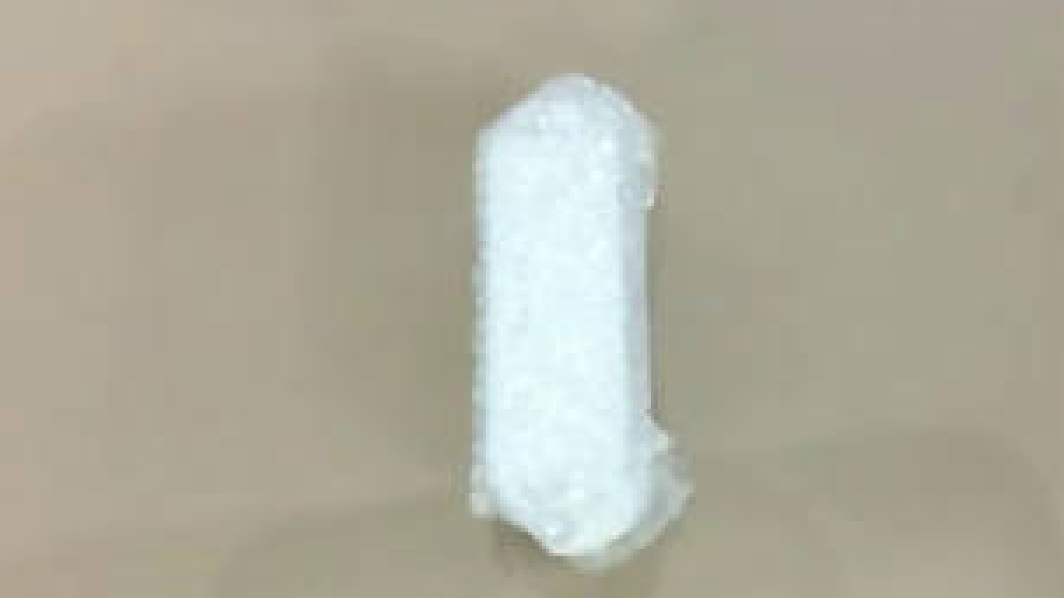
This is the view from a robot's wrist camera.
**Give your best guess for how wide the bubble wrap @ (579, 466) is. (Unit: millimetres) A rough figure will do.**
I'd put it at 58 mm.

